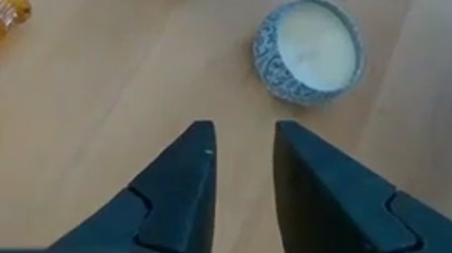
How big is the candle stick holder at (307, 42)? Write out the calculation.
True span ≈ 6.1 cm
Opposite edges: (281, 5), (334, 98)
Apparent span = sqrt((334 - 281)^2 + (98 - 5)^2) = 107 px
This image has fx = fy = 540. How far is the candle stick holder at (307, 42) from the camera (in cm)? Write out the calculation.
Depth = focal length * true span / apparent span = 540 * 6.1 / 107 = 30.8 cm
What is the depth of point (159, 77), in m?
0.309
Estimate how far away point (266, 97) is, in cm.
32.8
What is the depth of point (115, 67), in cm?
30.2
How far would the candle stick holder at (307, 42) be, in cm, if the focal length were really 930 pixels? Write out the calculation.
Depth = focal length * true span / apparent span = 930 * 6.1 / 107 = 53.0 cm
